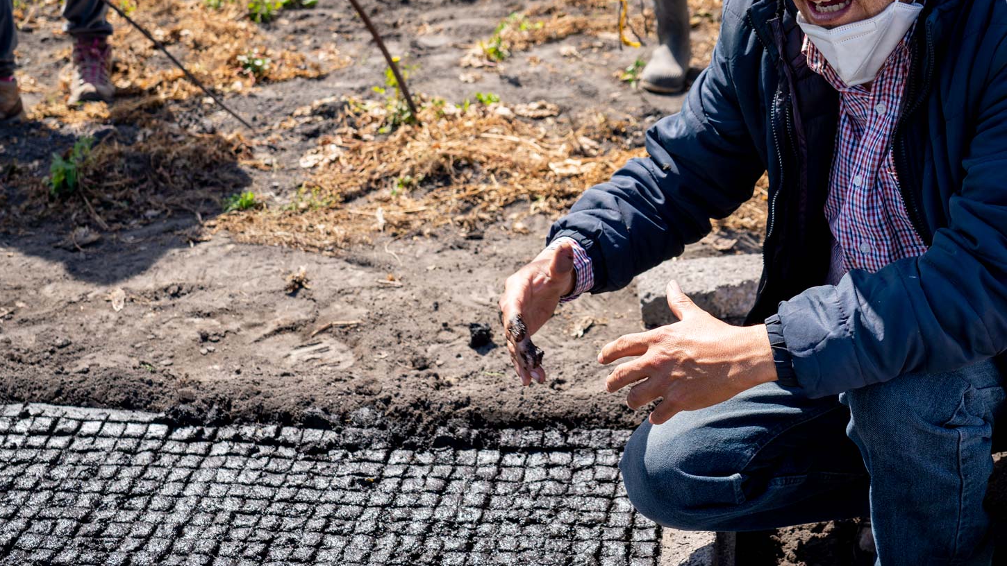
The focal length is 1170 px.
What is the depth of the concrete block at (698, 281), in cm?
348.6
